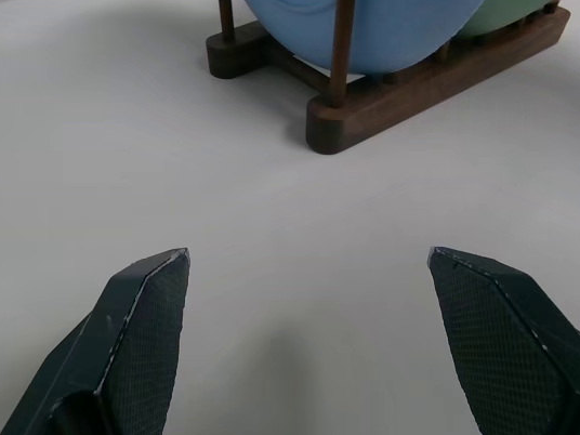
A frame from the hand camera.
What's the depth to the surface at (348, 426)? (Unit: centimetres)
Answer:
11 cm
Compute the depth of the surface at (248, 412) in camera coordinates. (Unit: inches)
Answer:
5 in
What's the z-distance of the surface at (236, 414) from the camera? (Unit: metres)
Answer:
0.11 m
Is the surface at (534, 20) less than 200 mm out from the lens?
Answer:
no
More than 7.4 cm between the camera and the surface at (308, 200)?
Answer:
yes
